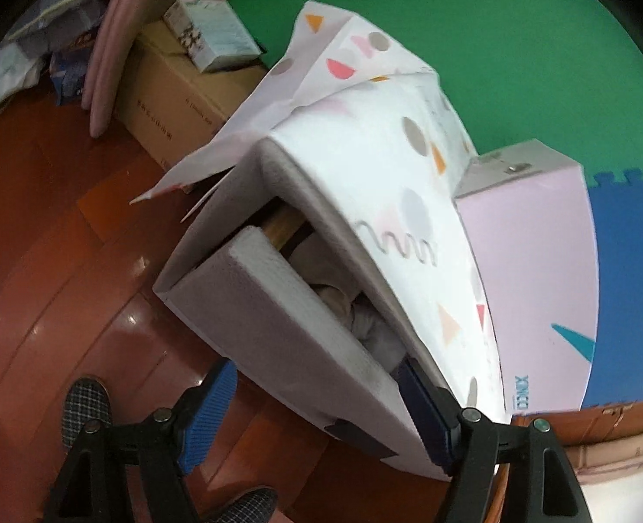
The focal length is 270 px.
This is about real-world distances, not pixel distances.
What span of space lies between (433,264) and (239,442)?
0.572m

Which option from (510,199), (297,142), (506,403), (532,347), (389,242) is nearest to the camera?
(297,142)

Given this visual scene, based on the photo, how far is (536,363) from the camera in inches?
8.37

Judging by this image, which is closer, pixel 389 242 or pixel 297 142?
pixel 297 142

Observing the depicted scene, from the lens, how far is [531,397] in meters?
0.237

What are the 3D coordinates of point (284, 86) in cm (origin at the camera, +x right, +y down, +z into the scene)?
(-4.1, -19.9, 25.2)

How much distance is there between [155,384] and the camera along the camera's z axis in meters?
0.396

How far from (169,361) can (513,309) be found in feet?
1.794

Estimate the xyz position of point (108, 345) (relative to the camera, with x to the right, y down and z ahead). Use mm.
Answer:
(-386, 141, 349)

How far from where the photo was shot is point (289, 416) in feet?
1.872

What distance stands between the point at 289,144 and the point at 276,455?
67.5cm

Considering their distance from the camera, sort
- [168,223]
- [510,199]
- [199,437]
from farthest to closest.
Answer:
[168,223], [510,199], [199,437]

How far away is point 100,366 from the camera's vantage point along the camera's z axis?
1.078 ft

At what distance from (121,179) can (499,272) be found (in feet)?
2.038

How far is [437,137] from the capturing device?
0.207 meters

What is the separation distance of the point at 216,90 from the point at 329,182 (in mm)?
384

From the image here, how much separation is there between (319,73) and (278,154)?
9.54 inches

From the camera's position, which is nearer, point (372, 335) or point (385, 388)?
point (385, 388)

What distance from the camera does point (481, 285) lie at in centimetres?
21.2

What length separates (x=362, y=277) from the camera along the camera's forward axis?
0.351ft

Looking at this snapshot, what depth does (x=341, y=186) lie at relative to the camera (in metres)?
0.097

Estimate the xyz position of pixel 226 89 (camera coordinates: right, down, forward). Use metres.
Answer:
(-0.151, -0.284, 0.350)

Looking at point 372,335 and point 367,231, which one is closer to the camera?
point 367,231
